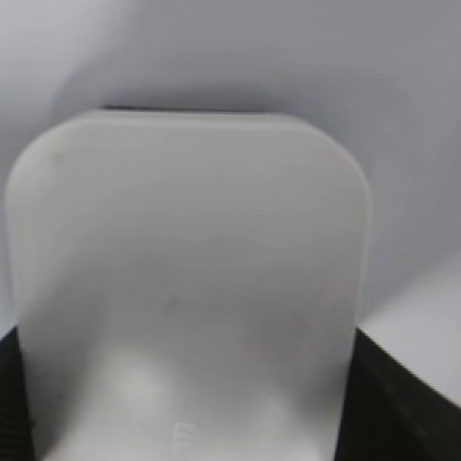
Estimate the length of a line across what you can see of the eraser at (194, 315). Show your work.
Physical span: about 6.3 cm
Endpoints: (17, 315), (356, 315)
Span in the image = 356 - 17 = 339 px
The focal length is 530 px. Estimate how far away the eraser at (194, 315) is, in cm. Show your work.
Depth = focal length * physical span / span in the image = 530 * 6.3 / 339 = 9.8 cm
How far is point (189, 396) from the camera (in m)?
0.11
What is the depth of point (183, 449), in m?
0.11
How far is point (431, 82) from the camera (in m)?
0.12
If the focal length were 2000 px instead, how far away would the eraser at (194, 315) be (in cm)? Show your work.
Depth = focal length * physical span / span in the image = 2000 * 6.3 / 339 = 37.2 cm
